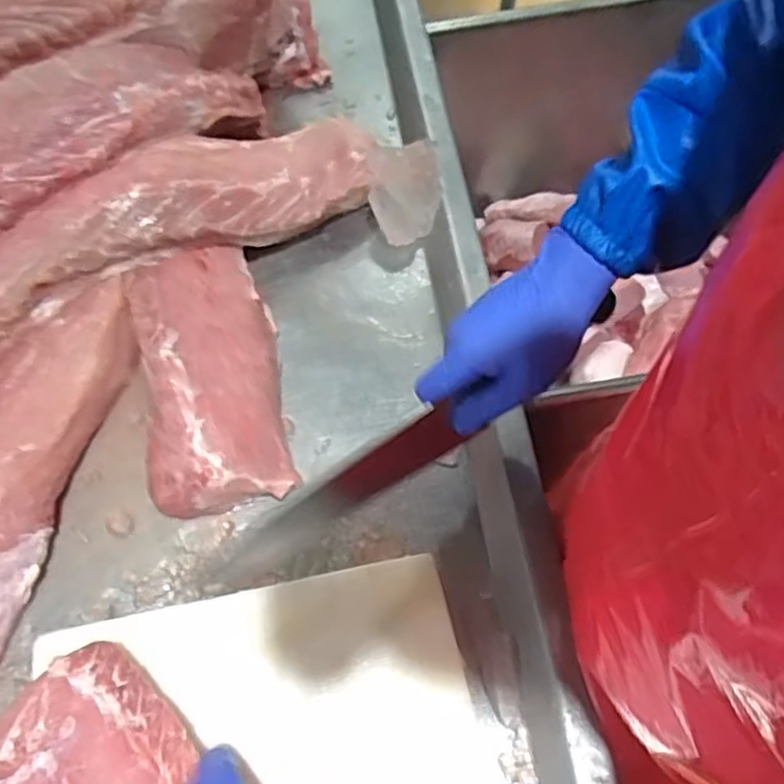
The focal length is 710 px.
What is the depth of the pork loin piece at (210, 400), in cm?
61.3
